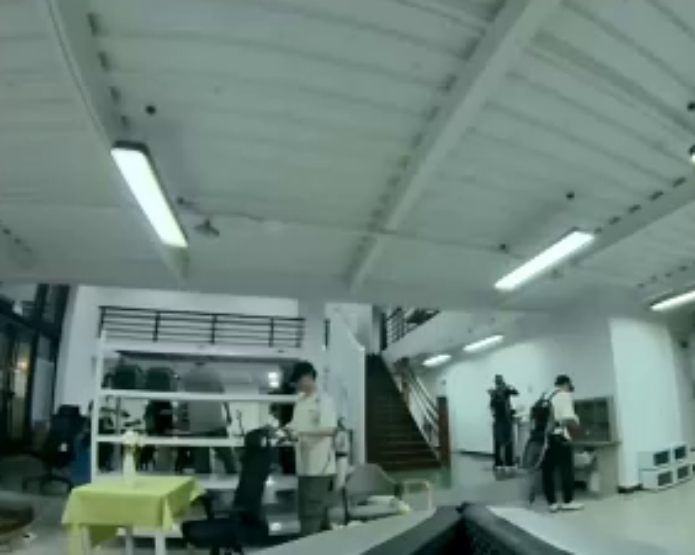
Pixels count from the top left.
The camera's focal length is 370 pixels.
**How distant is point (121, 203) from point (427, 151) in m?**
2.53 m

**How distant is point (154, 381) from point (637, 499) in m?**
5.35 m

**How distant is point (612, 405) from point (287, 279) in m?**
4.34 m

**Point (121, 203) — depth in m?**
3.08 m

